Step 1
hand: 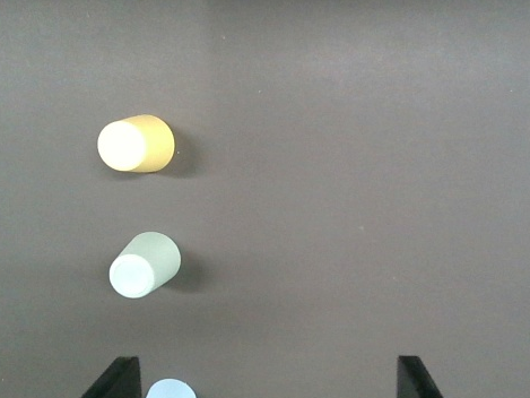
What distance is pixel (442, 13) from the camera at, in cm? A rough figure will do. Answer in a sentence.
I'd estimate 54cm.
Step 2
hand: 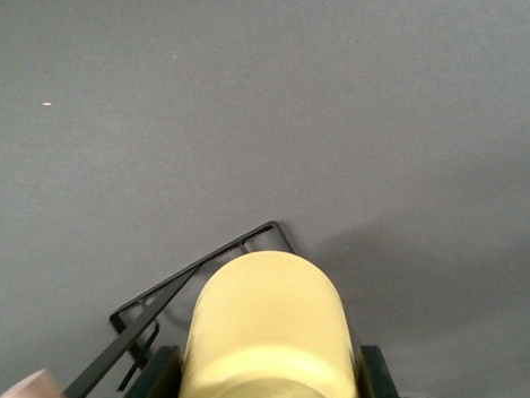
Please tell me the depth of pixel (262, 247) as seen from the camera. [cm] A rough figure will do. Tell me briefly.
Somewhere near 30cm.
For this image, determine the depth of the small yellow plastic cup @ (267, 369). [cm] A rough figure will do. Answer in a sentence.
I'd estimate 12cm.
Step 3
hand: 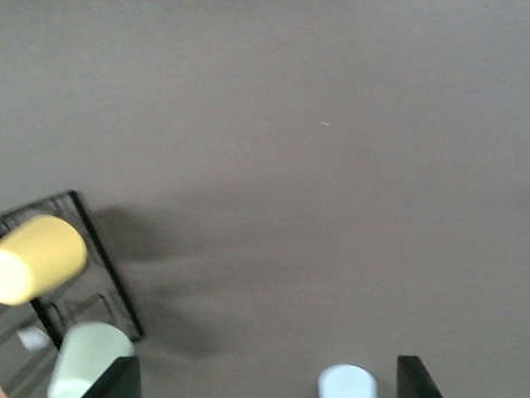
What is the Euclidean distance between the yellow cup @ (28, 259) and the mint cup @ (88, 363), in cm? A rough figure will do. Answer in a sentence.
The distance is about 13cm.
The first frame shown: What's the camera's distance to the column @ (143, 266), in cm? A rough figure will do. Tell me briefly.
Roughly 53cm from the viewpoint.
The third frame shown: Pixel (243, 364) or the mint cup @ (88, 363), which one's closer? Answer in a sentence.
It looks like the mint cup @ (88, 363) is nearer.
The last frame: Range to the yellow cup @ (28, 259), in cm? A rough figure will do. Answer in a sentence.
Its depth is about 45cm.
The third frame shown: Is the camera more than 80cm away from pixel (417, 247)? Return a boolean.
False
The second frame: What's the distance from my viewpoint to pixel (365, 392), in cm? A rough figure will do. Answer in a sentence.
I'd say 13cm.
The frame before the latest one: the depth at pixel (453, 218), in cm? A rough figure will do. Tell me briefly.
Looks like 28cm.
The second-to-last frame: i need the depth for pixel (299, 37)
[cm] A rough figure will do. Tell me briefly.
About 28cm from the camera.
